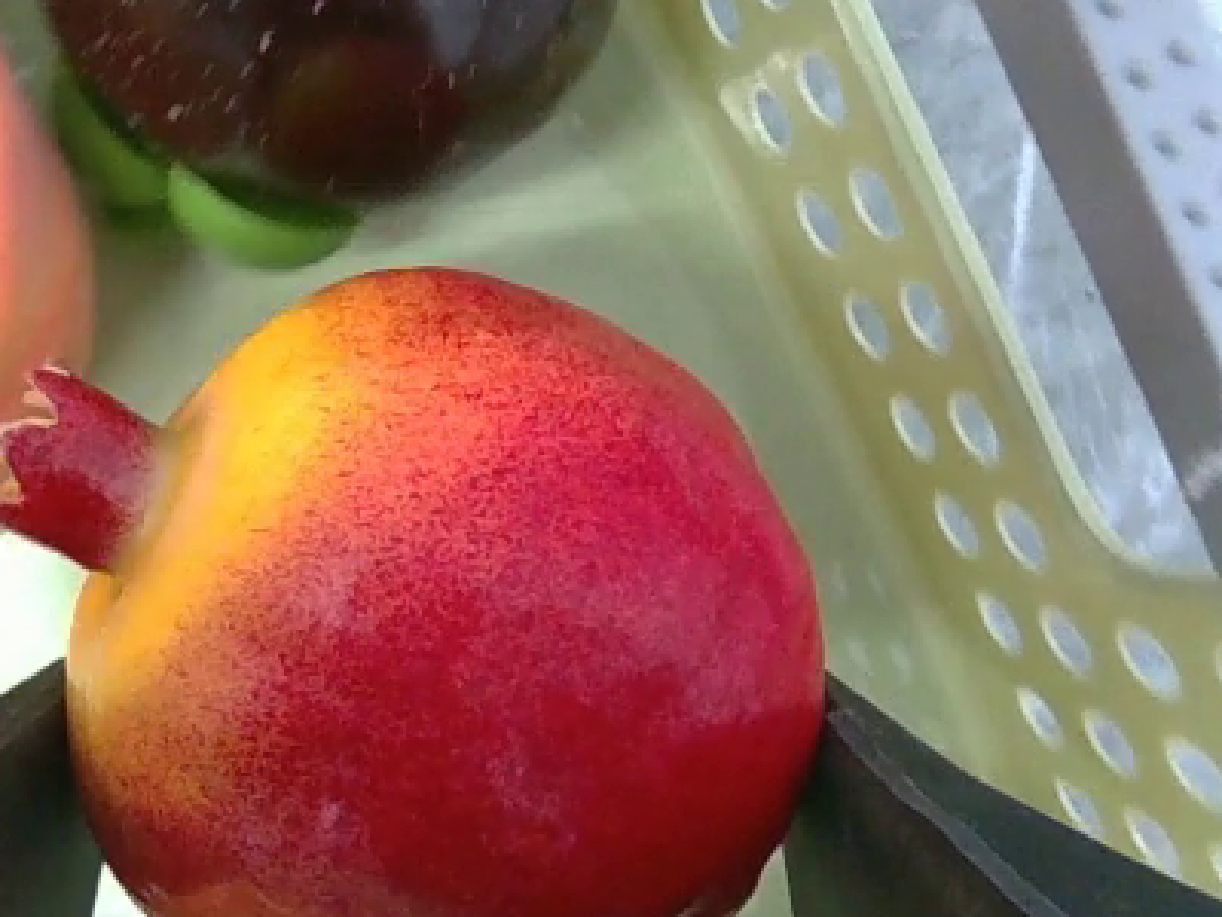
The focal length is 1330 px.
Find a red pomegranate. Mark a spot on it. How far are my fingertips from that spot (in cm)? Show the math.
Where the fingertips would meet: pixel (446, 690), depth ≈ 14.9 cm
Red pomegranate: pixel (447, 637), depth ≈ 9.8 cm
Ahead = object depth - fingertip depth = 9.8 - 14.9 = -5.1 cm
Right of the fingertips ≈ 0.2 cm
Down from the fingertips ≈ -1.0 cm
Distance = √(ahead² + right² + down²) = √((-5.1)² + 0.2² + (-1.0)²) = 5.2 cm
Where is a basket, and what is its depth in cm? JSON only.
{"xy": [1043, 591], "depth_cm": 16.3}
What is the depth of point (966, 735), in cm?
20.1
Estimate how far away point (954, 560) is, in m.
0.182
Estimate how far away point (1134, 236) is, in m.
0.120
